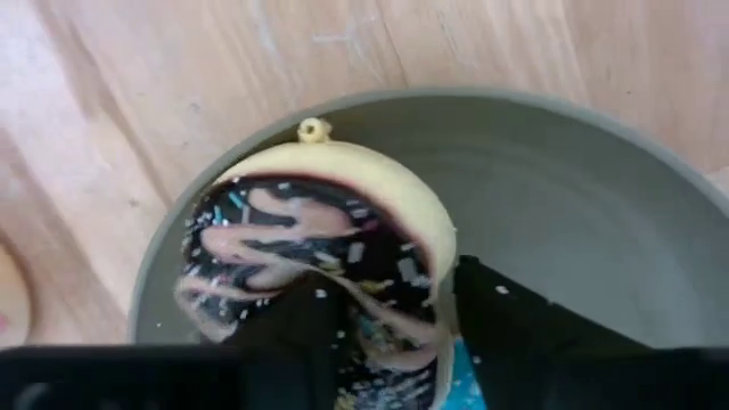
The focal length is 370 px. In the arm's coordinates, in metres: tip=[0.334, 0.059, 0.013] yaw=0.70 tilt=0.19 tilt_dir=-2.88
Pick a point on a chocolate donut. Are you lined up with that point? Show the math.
Chocolate donut: pixel (330, 228)
Spot straight below the gripper: (401, 269)
Gap right in the image ~ -0.015 m
Gap up in the image ~ 0.019 m
Image right, in the arm's axes = (cos(yaw), sin(yaw)) = (cos(0.70), sin(0.70)) = (0.765, 0.644)
Image up, in the arm's axes = (-sin(yaw), cos(yaw)) = (-0.644, 0.765)
Move = gap right * image right + gap up * image up = -0.015 * (0.765, 0.644) + 0.019 * (-0.644, 0.765) = (-0.024, 0.005) m
Goal = tip + move = (0.334, 0.059) + (-0.024, 0.005) = (0.310, 0.064) m
Length of the move = sqrt((-0.024)**2 + 0.005**2) = 0.025 m
Lined up (within 0.02 m)? 0.025 >= 0.02, so no
